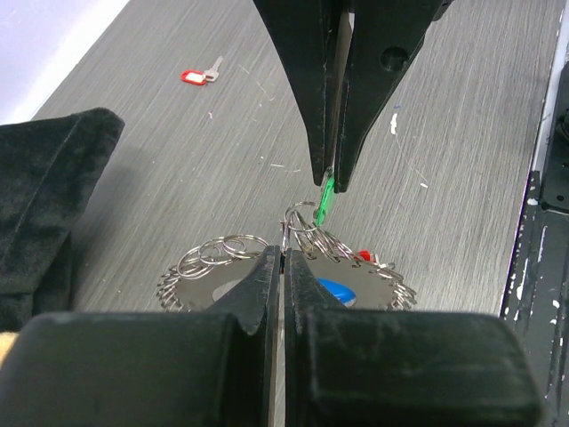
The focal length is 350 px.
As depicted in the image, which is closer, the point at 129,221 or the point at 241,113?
the point at 129,221

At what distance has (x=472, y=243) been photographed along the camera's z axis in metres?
0.345

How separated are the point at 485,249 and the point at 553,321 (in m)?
0.080

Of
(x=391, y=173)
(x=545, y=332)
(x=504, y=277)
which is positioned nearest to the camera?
(x=545, y=332)

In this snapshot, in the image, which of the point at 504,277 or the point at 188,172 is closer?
the point at 504,277

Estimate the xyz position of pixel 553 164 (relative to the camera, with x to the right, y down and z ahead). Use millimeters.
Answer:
(279, -53, 357)

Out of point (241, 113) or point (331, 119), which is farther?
point (241, 113)

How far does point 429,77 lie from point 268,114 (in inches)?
8.38

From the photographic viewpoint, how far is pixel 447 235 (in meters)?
0.353

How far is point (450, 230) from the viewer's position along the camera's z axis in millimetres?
355

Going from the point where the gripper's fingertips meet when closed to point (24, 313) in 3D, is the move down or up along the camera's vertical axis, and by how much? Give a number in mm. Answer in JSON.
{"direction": "down", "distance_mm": 71}

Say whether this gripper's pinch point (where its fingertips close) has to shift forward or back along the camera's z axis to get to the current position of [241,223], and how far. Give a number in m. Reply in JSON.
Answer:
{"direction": "forward", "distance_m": 0.256}

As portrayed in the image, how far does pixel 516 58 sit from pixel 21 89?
728 mm

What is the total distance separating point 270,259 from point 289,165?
1.025 ft

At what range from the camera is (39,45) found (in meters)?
0.566

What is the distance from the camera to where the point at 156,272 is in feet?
1.310

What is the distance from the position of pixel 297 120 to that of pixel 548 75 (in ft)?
1.003

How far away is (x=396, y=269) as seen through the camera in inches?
13.70

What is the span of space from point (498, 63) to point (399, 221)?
25.3cm

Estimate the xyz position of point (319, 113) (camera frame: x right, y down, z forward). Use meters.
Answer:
(0.013, -0.038, 0.131)

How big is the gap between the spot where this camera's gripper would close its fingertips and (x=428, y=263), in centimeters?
24.6

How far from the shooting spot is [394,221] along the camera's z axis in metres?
0.371

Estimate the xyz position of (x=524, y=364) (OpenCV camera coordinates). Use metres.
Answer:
(0.022, 0.014, 0.031)

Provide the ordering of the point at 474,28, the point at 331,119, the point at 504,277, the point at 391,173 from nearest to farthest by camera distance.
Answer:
the point at 331,119
the point at 504,277
the point at 391,173
the point at 474,28

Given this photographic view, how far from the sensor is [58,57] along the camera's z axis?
23.45 inches

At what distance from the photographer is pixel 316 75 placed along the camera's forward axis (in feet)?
0.383

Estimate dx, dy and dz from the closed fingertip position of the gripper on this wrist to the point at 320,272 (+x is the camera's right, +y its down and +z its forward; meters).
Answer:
(0.019, 0.010, 0.014)
